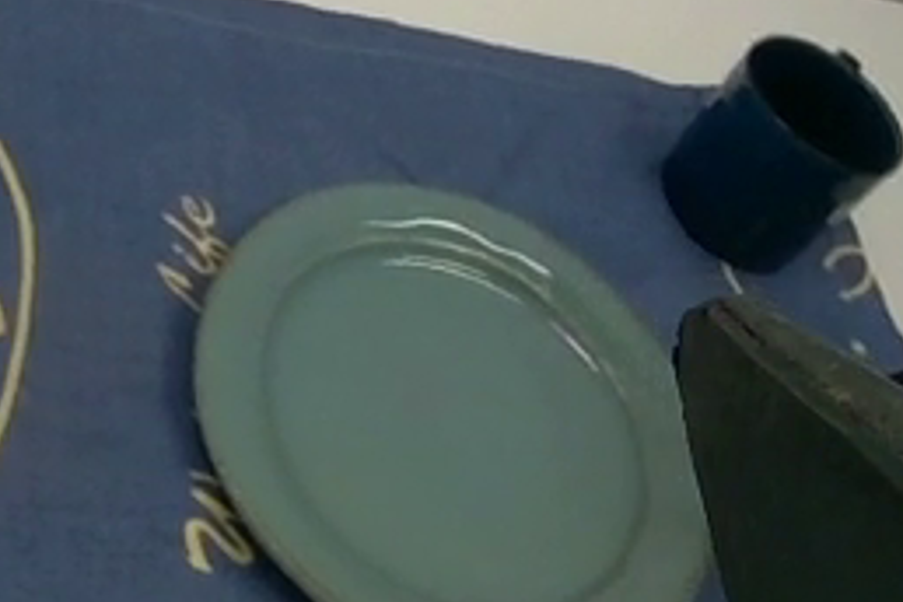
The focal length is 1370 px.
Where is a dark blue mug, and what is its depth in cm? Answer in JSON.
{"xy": [792, 141], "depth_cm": 62.4}
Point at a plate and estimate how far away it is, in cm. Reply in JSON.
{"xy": [435, 404], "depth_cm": 53.9}
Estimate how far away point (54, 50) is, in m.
0.572
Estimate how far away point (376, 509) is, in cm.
49.7
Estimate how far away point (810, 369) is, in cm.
11.6
